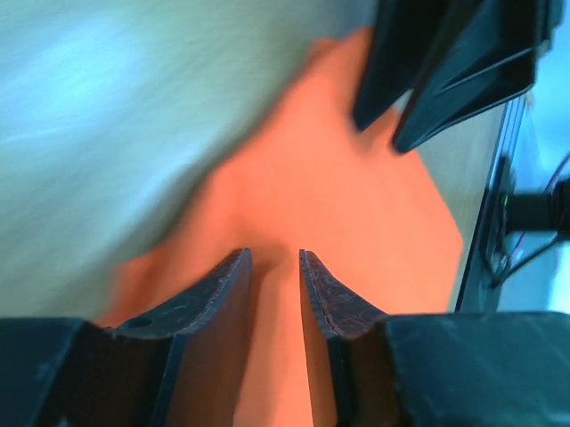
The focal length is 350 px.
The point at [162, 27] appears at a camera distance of 13.6 centimetres.
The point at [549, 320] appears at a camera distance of 3.5 centimetres.
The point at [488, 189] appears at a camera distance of 48.4 centimetres.
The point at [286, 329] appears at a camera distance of 15.6 centimetres.
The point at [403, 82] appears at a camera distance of 21.1 centimetres.
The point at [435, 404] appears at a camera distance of 2.9 centimetres.
